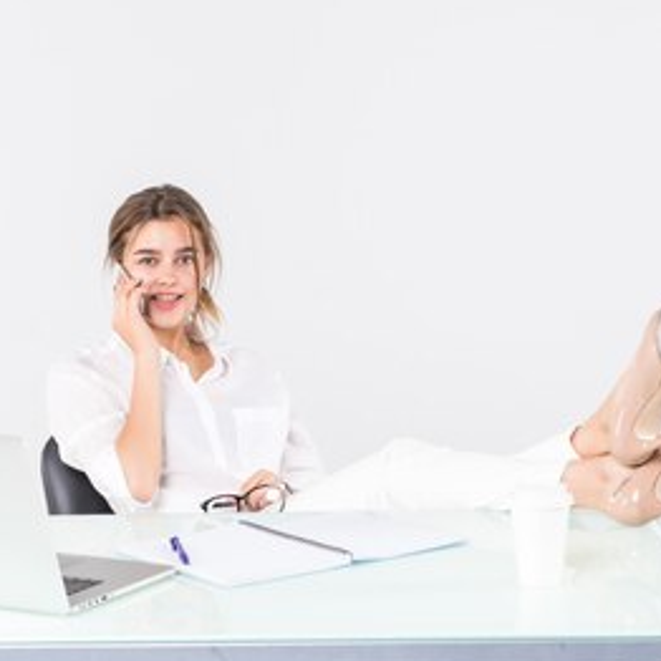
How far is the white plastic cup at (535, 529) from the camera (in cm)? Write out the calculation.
Edges: (539, 482), (539, 589)
Real span ≈ 11.6 cm
Span in the image = 589 - 482 = 107 px
Focal length ≈ 1970 px
Distance = focal length × real span / span in the image = 1970 × 11.6 / 107 = 213.6 cm
